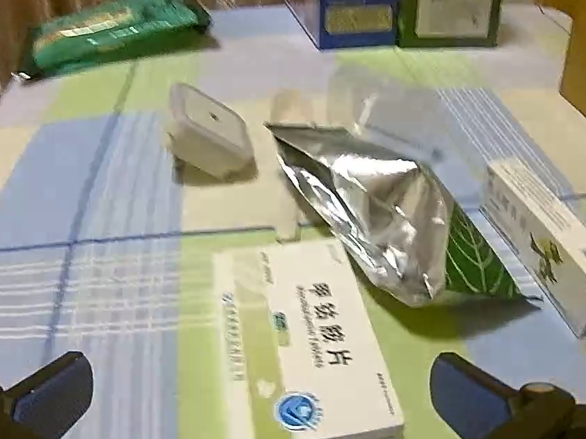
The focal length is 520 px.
the flat white medicine box at (302, 351) camera depth = 22 centimetres
long white tube box pixel = (556, 243)
width (the small white plastic container at (208, 132)) = 7 centimetres
